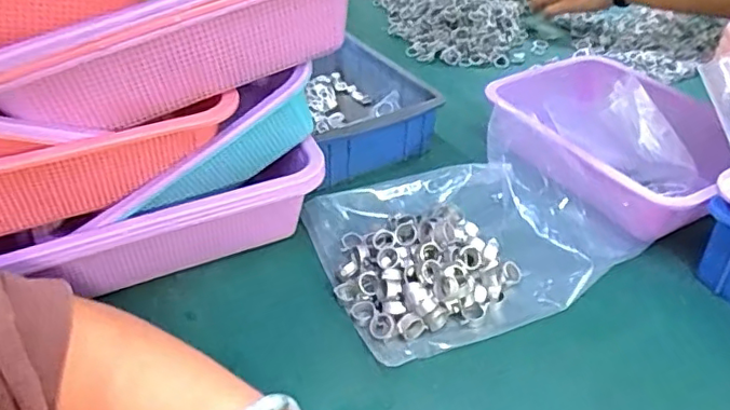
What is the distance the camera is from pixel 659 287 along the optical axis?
54.9 cm

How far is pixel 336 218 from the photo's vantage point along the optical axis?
2.014ft

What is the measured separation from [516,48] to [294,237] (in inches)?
21.02

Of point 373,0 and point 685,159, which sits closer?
point 685,159

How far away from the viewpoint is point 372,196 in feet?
2.054

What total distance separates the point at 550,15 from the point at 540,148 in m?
0.452

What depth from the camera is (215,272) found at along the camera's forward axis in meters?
0.562

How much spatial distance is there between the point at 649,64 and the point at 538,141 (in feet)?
1.278

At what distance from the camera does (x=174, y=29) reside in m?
0.402

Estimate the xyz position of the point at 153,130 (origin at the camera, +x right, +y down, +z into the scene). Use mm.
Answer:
(-151, -54, 440)

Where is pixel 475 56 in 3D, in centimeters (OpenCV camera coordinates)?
(16.5, -22.1, 91.2)

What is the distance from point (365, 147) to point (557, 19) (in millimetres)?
534

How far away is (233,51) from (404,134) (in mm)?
267

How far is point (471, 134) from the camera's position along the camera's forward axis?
797 millimetres

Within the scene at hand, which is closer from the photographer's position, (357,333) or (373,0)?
(357,333)

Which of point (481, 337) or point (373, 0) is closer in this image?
point (481, 337)

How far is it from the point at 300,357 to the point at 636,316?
28.7 cm

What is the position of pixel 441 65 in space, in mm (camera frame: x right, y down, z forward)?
(114, -209, 916)

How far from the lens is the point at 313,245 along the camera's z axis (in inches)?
23.28

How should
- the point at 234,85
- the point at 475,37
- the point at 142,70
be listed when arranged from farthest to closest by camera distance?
the point at 475,37 → the point at 234,85 → the point at 142,70

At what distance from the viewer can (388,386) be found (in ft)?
1.522

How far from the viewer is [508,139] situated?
619mm

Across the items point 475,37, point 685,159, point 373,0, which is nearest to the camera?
point 685,159
